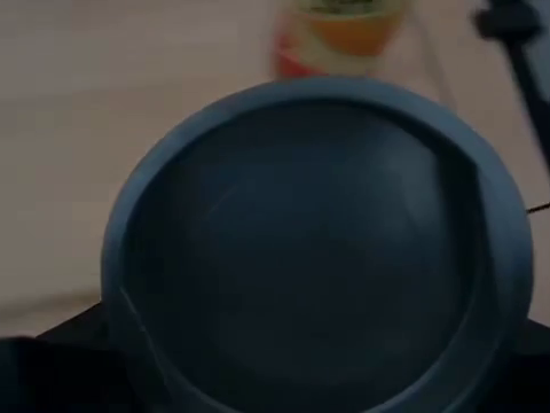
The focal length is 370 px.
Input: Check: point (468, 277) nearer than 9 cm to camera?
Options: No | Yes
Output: Yes
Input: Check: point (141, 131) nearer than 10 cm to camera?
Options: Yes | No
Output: No
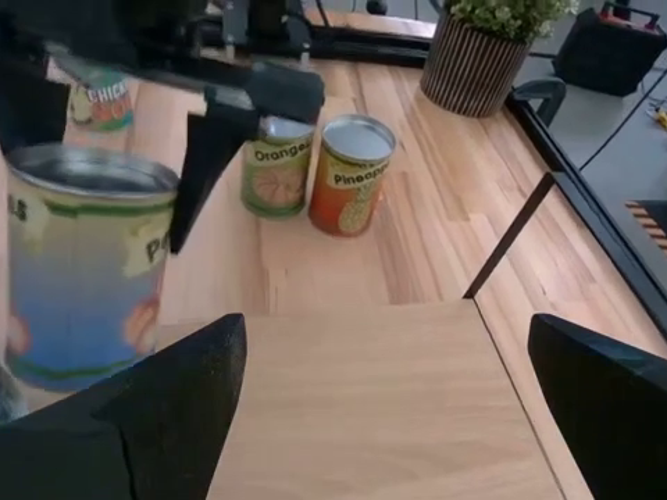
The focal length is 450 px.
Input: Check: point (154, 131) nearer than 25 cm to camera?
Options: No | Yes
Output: No
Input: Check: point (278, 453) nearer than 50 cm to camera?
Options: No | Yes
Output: Yes
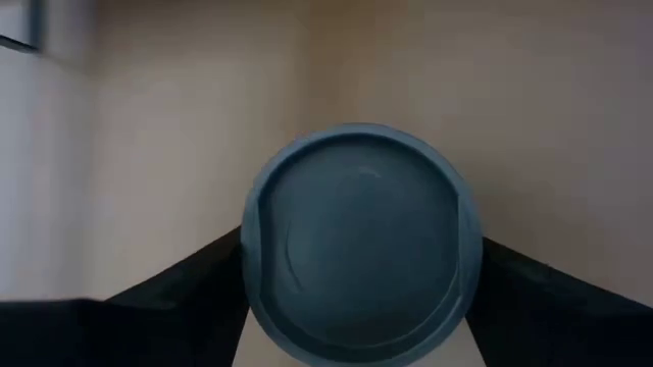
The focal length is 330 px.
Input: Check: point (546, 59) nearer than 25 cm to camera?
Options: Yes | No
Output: Yes
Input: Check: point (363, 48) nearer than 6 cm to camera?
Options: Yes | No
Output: No
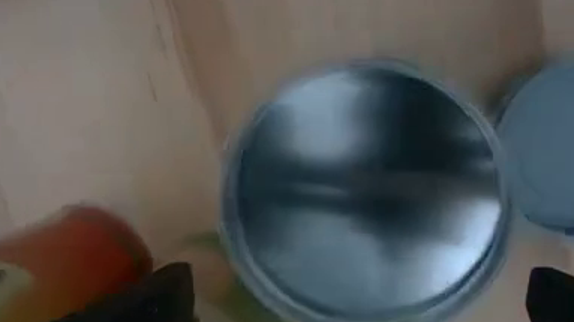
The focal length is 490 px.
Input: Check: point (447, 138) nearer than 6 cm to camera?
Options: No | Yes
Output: No
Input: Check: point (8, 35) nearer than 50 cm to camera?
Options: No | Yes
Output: Yes
